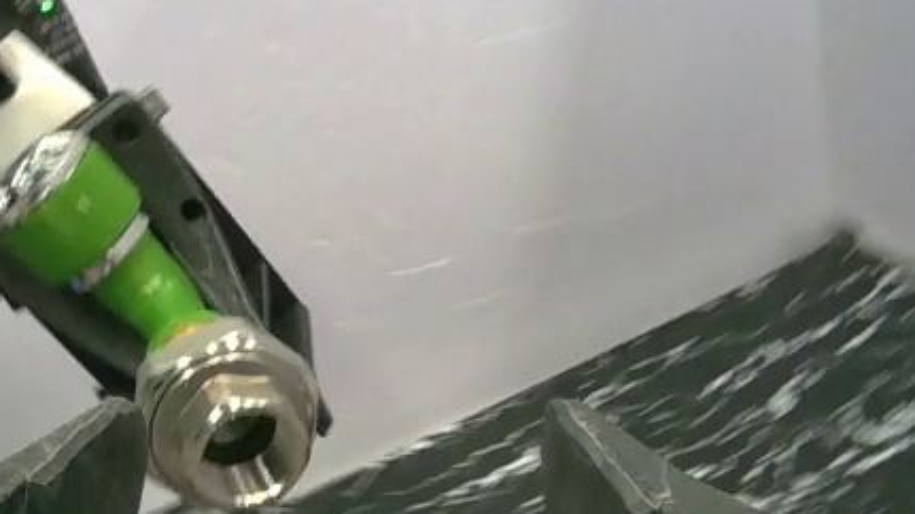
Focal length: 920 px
Compared with the jaws, the silver hexagonal threaded fitting at (223,385) is off to the left.
In the gripper's forward direction, the gap from the tips to the silver hexagonal threaded fitting at (223,385) measures 32 millimeters.
